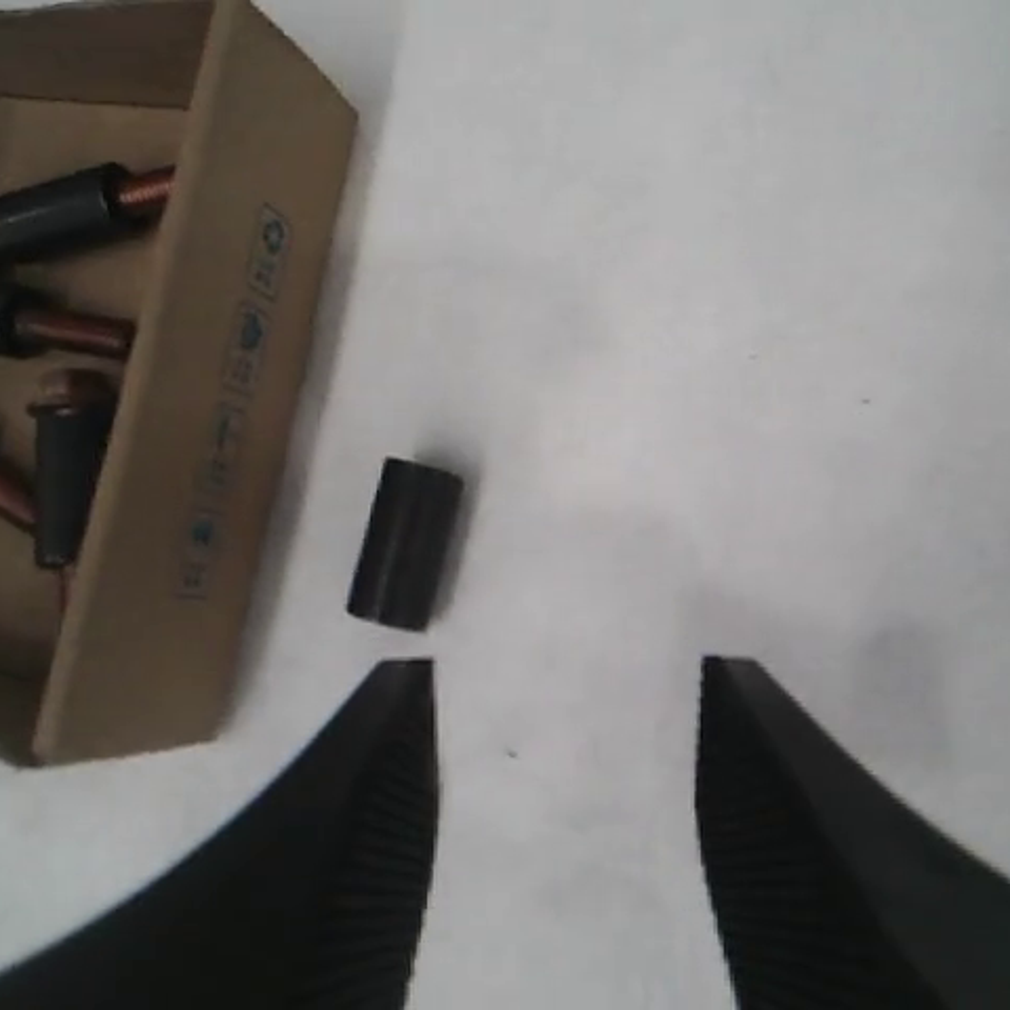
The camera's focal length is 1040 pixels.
Longest visible extent of the short black cylindrical sleeve?

3 centimeters

Please work out how wide the short black cylindrical sleeve is.

2 centimeters

How far away from the viewer does the white cloth-covered worktop sit?

21 centimeters

